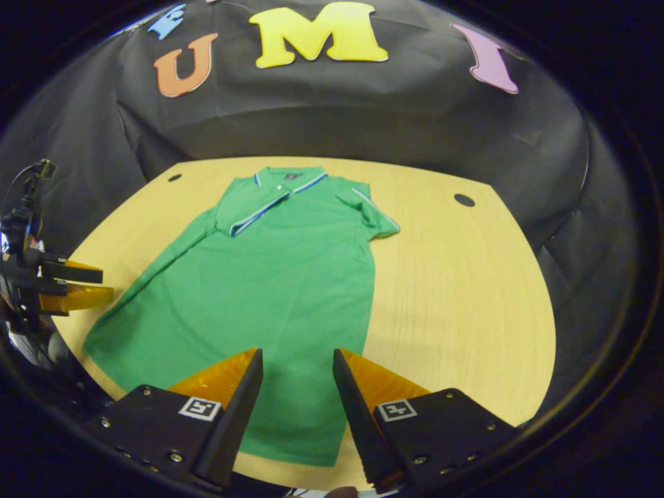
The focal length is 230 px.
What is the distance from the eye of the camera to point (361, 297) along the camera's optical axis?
0.883 ft

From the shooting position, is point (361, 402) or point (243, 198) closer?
point (361, 402)

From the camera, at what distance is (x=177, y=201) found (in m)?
0.452

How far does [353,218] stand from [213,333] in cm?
30.1

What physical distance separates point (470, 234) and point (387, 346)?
0.297 m

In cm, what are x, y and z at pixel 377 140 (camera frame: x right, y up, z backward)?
(13.5, 33.5, -53.7)

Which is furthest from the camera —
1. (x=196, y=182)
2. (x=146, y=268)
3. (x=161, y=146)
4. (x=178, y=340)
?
(x=161, y=146)

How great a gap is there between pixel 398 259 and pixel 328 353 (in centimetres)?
18.2

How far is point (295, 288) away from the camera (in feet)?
0.901

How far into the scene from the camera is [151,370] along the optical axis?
162 mm

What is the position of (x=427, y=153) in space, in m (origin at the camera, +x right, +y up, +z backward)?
(0.280, 0.300, -0.533)

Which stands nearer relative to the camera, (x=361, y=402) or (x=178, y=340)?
(x=361, y=402)

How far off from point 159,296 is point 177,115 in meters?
0.728

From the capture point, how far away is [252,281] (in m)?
0.280

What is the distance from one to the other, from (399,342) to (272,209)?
0.334 meters

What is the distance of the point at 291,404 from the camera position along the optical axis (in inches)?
6.48

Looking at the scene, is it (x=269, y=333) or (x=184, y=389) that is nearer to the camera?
(x=184, y=389)

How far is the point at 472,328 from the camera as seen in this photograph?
230mm

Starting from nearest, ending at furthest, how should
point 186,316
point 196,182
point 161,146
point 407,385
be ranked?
1. point 407,385
2. point 186,316
3. point 196,182
4. point 161,146

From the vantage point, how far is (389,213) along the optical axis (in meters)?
0.410

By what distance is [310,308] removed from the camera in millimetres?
254

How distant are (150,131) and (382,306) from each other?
1038 mm

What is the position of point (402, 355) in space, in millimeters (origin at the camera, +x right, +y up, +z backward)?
(83, -131, -210)
